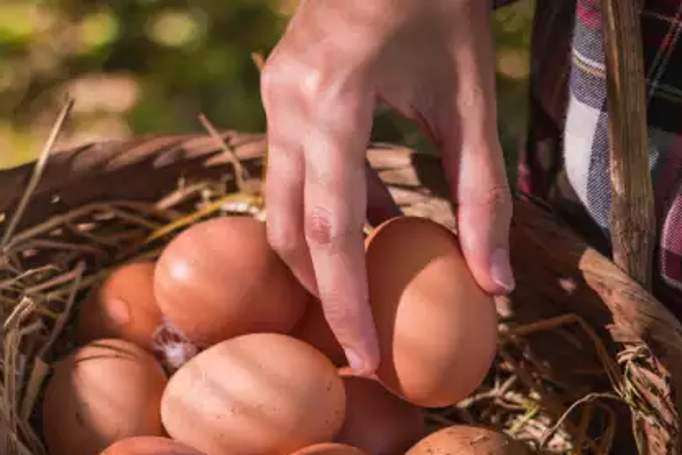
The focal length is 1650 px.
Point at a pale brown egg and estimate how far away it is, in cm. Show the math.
Position in the image: (428, 312)
Opposite edges: (403, 217), (452, 403)
Apparent size = √((452 − 403)² + (403 − 217)²) = 192 px
Real size ≈ 5.6 cm
Depth = focal length × real size ÷ apparent size = 1650 × 5.6 ÷ 192 = 48.1 cm
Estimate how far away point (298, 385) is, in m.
0.481
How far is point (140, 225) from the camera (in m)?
0.582
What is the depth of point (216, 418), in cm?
48.0
